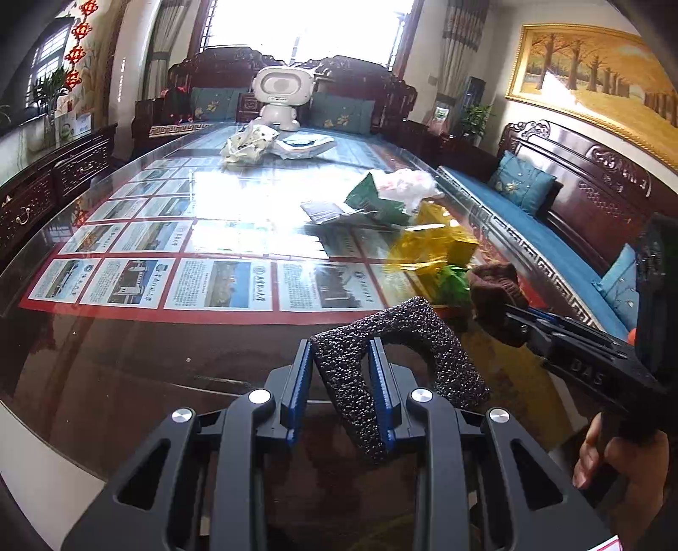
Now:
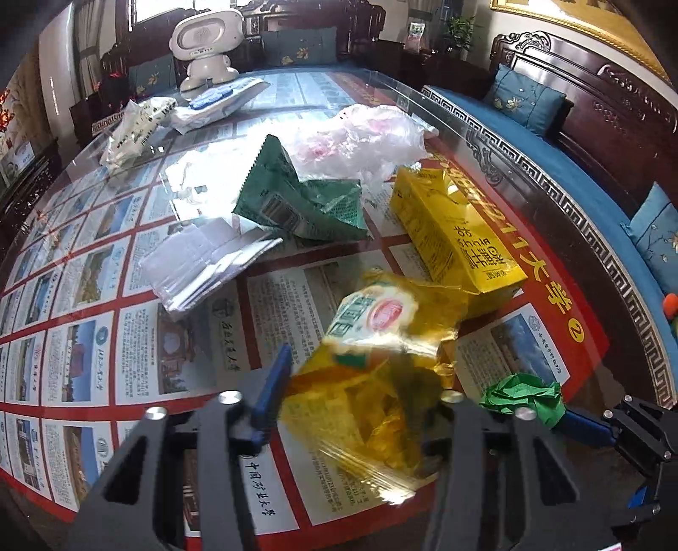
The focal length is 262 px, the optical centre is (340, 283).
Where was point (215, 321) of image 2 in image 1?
[339, 238]
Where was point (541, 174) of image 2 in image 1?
[522, 240]
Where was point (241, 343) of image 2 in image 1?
[354, 246]
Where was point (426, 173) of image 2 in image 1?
[435, 206]
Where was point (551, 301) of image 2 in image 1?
hidden
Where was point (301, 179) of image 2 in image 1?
[379, 196]
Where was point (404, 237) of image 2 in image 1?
hidden
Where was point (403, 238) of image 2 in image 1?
hidden
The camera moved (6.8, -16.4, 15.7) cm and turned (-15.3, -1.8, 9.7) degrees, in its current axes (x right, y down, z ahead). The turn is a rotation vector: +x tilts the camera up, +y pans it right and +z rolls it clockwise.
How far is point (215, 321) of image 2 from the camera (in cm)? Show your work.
Match in image 1: (339, 238)
Lens distortion: too large to triangulate
Estimated depth: about 14.5 cm
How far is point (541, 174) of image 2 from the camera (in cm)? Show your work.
Match in image 1: (522, 240)
Lens distortion: too large to triangulate
Estimated depth: about 58.7 cm
